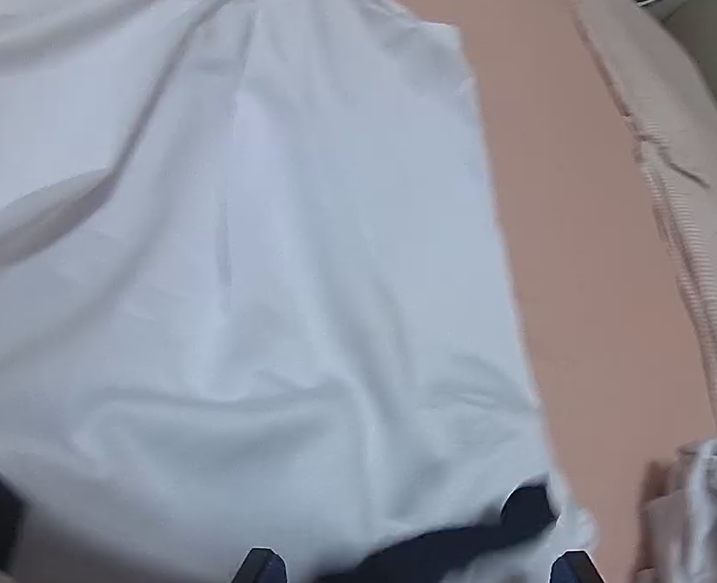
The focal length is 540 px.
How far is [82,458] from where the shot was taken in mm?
103

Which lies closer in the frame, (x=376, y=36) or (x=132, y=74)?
(x=132, y=74)

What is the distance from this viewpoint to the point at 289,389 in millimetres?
145

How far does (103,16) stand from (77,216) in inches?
3.28

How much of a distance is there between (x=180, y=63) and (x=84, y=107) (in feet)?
0.14

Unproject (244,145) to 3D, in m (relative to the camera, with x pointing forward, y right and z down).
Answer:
(0.177, -0.039, -0.051)

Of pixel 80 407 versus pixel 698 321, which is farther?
pixel 698 321

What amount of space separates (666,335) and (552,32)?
1.243 ft

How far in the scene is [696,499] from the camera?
0.21 m

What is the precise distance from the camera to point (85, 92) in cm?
14.2

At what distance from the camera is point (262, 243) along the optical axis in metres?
0.17

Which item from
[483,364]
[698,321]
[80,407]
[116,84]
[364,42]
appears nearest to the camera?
[80,407]

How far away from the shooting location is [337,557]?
12.7cm

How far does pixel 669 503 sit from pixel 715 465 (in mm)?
34

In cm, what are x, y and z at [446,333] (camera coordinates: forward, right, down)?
(19.3, 3.2, 1.5)

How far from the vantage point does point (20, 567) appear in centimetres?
8.4

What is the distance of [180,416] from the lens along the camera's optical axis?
123 mm

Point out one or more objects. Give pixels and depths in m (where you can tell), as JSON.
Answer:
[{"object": "navy band", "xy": [433, 564]}, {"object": "pink bed", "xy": [564, 190], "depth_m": 0.338}, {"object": "white garment", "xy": [164, 259], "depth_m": 0.144}]
